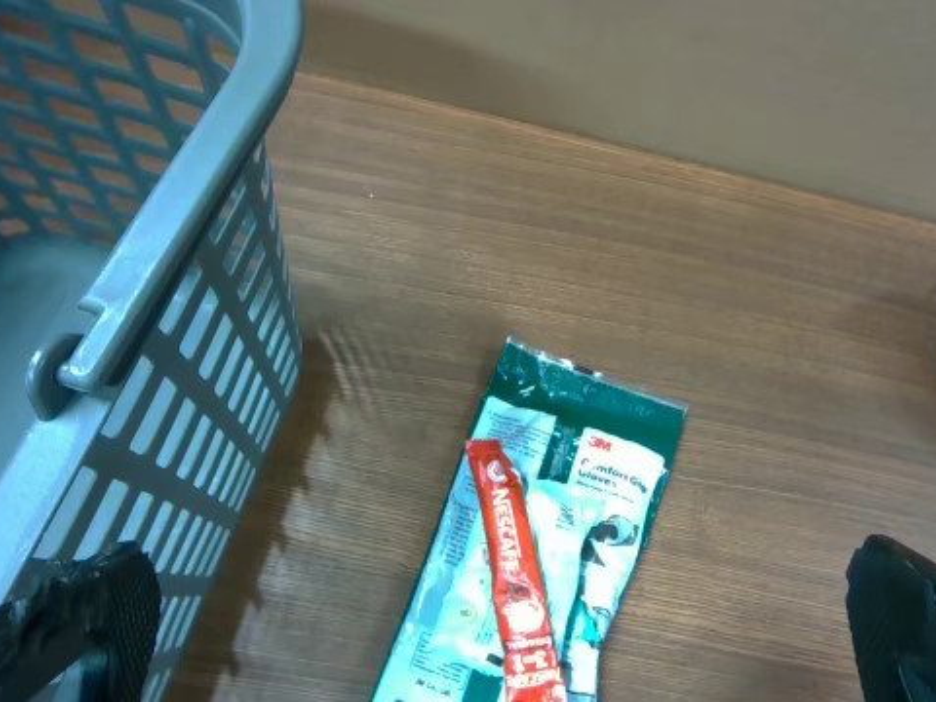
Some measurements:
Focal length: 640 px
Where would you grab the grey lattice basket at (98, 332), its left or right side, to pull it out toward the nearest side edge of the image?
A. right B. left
B
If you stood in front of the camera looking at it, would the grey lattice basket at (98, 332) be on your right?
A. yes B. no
A
